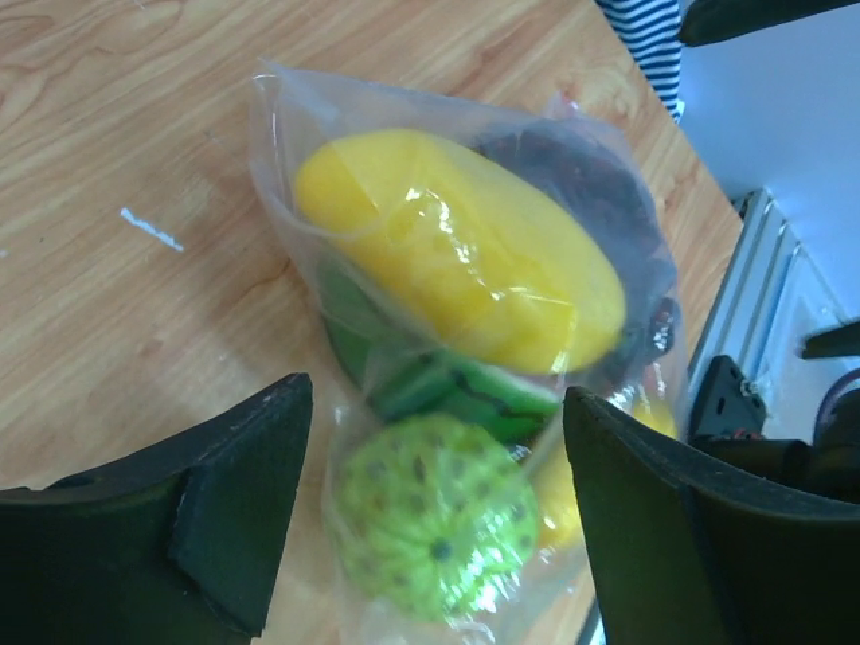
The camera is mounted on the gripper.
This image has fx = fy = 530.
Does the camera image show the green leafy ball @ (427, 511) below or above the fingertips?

below

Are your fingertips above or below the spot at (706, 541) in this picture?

above

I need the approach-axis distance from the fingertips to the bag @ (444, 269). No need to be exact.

~3 centimeters

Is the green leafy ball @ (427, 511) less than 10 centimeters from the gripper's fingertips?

yes

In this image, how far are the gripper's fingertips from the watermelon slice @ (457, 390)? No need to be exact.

~4 centimeters

